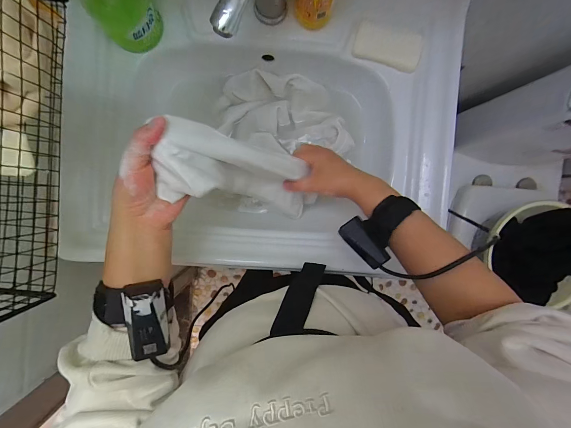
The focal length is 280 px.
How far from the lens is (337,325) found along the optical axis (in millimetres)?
303

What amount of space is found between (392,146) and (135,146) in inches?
15.56

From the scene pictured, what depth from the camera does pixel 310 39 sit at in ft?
1.510

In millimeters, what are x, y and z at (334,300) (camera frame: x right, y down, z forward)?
(57, 100, 319)

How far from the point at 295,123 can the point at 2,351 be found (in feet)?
1.813

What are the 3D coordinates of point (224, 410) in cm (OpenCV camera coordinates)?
(-3.8, 12.3, 17.3)

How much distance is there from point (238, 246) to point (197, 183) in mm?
209

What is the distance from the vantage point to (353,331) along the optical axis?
0.294 m

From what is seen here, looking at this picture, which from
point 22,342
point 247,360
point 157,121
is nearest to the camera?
point 247,360

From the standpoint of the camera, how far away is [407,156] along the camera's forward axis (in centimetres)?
46.9

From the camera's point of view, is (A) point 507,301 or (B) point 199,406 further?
(A) point 507,301

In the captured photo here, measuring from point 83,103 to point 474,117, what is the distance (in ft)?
3.161

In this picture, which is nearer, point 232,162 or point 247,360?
point 247,360

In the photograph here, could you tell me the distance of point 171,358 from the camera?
29.7 centimetres

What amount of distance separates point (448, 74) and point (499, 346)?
1.341 feet

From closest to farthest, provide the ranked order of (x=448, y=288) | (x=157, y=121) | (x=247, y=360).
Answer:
(x=247, y=360) < (x=157, y=121) < (x=448, y=288)

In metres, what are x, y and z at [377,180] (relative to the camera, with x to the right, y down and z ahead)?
(0.128, -0.046, 0.385)

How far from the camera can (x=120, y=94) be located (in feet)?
1.500

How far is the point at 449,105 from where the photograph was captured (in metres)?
0.442

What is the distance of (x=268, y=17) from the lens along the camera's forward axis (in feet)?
1.434

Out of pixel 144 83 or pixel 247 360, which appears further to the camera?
pixel 144 83

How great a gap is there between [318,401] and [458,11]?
0.561 metres

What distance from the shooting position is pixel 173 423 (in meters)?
0.170
